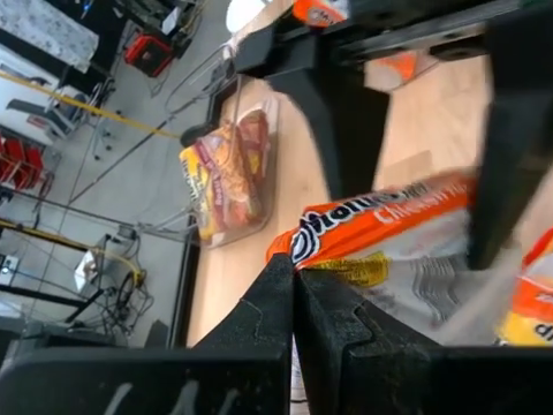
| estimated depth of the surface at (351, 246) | 10cm. |
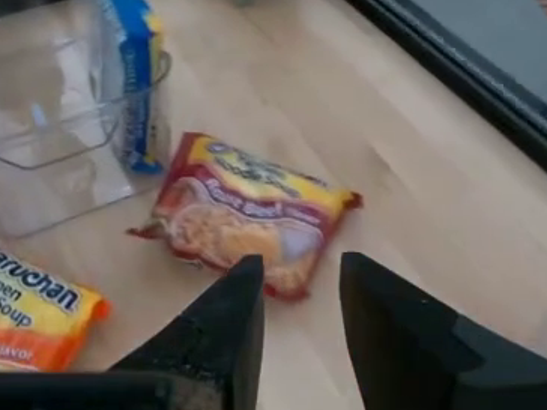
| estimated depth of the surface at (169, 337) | 7cm. |
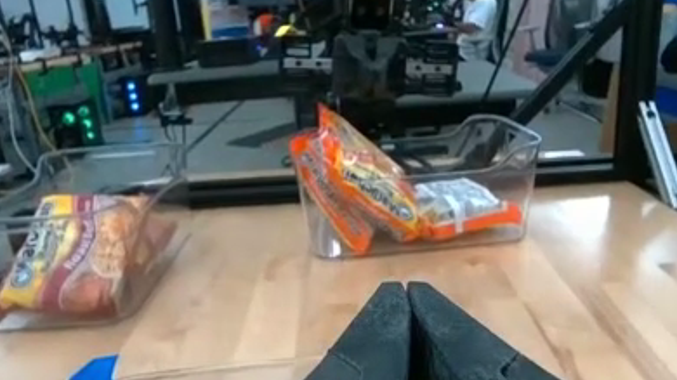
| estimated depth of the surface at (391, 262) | 56cm. |
